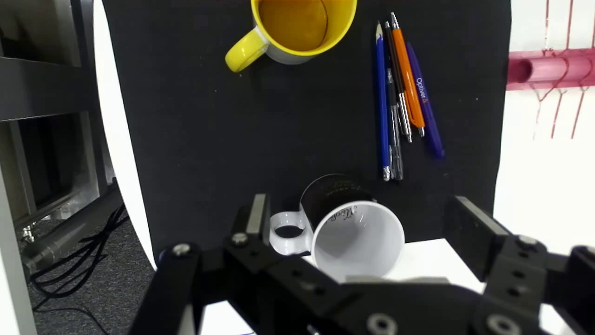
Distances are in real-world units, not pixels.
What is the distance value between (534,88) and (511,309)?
413mm

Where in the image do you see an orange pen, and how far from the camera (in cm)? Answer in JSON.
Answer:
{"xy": [408, 77], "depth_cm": 35.1}

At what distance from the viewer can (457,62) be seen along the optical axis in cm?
36.5

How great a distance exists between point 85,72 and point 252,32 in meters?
0.509

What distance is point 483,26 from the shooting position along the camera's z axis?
1.180 ft

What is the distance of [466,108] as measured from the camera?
14.93 inches

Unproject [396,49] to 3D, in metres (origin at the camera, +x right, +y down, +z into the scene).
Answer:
(0.113, -0.129, 0.348)

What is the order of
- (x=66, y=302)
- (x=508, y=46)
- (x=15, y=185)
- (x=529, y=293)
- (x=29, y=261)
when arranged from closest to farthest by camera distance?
1. (x=529, y=293)
2. (x=508, y=46)
3. (x=29, y=261)
4. (x=15, y=185)
5. (x=66, y=302)

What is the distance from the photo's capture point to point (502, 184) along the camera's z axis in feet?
1.344

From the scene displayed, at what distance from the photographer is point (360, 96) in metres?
0.363

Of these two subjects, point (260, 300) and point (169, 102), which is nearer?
point (260, 300)

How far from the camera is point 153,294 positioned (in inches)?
3.40

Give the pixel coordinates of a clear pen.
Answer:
[395,135]

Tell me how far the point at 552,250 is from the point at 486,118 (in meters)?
0.222

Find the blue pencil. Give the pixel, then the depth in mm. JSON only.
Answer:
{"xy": [382, 102], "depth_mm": 360}

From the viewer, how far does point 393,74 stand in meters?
0.359

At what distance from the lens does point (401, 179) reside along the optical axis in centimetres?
38.4

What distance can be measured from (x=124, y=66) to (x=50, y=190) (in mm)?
565

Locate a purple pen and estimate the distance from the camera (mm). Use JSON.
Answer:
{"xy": [426, 103], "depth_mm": 361}

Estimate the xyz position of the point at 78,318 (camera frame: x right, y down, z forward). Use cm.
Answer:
(-81.1, 57.4, 120.8)

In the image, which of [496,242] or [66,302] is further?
[66,302]
